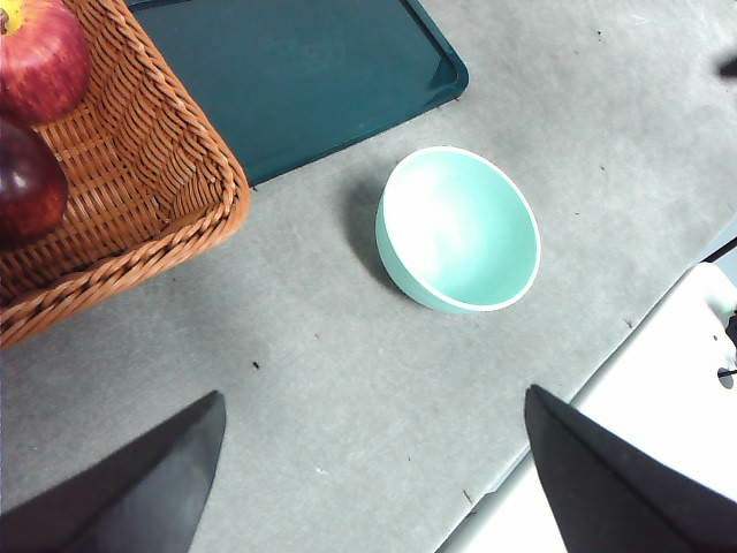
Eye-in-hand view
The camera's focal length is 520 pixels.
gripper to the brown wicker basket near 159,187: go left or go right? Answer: left
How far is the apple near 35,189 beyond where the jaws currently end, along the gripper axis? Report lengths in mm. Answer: 140 millimeters
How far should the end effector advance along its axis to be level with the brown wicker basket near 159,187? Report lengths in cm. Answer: 20.9 centimeters
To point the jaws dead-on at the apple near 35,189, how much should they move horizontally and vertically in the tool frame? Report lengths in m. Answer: left: 0.161 meters, up: 0.023 meters
